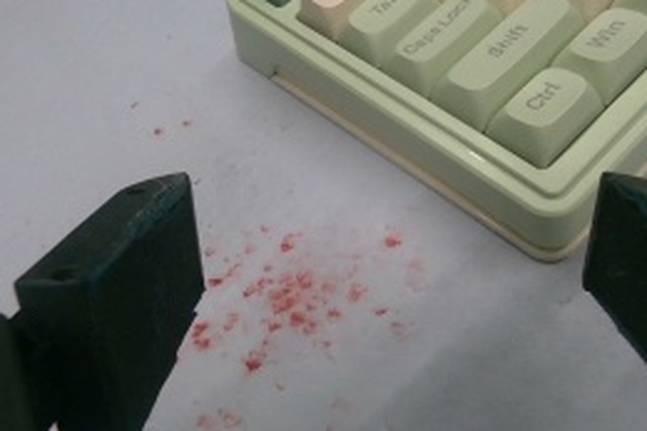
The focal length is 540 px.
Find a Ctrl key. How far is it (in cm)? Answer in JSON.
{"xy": [553, 108], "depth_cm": 12.3}
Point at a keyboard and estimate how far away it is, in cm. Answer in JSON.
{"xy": [518, 61], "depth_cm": 13.2}
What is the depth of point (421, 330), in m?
0.136
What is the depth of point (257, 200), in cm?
17.4
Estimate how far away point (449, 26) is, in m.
0.144
